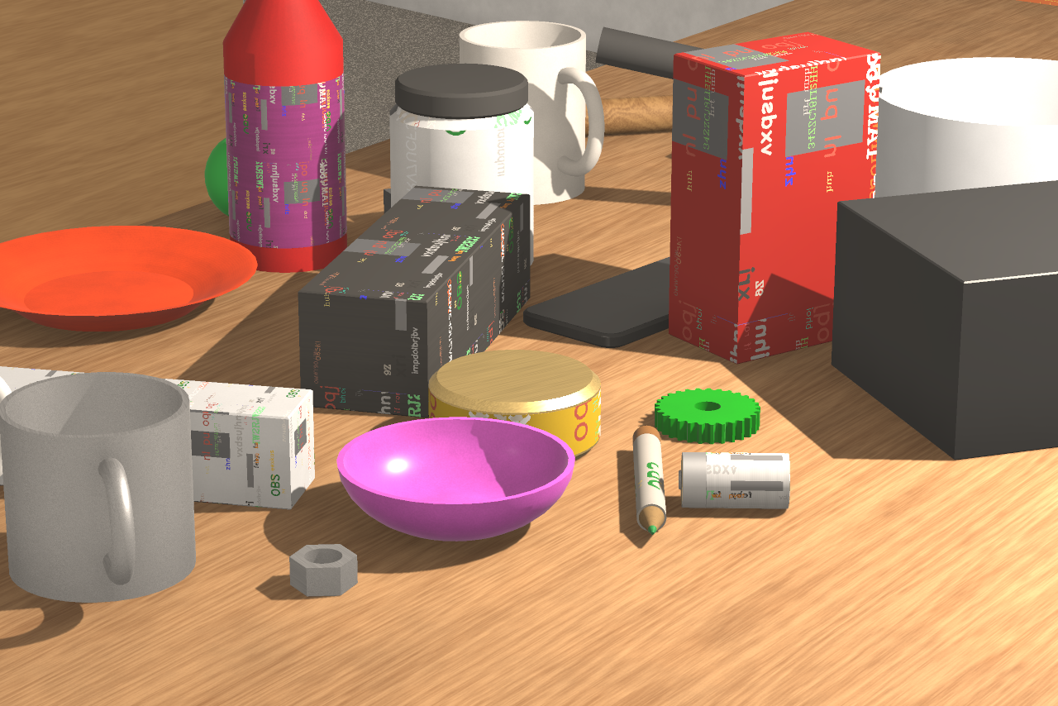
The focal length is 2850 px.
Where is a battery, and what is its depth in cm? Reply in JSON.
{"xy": [735, 480], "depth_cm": 132.0}
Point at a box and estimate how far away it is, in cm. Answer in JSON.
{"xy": [765, 188], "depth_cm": 150.2}
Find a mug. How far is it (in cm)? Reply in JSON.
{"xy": [97, 486], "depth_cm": 121.6}
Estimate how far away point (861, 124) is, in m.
1.528
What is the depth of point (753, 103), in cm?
148.1
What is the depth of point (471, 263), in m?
1.501
